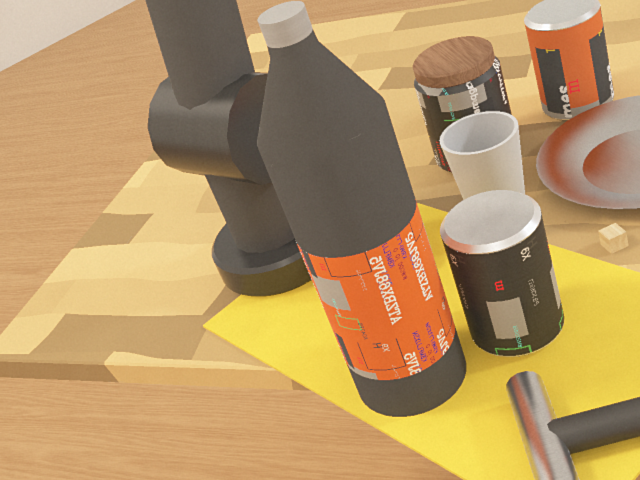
Question: Is the bottle at (356, 221) less than 26 cm out from the lens?
A. No B. Yes
Answer: A

Question: How much more remote from the camera is the can at (569, 56) than the block at (613, 238)?
A. 26.3 cm B. 47.7 cm C. 14.5 cm D. 86.4 cm
Answer: C

Question: Tell me the distance between the camera and the spot at (621, 160).
A. 156.6 cm B. 507.0 cm C. 87.0 cm D. 281.8 cm
Answer: C

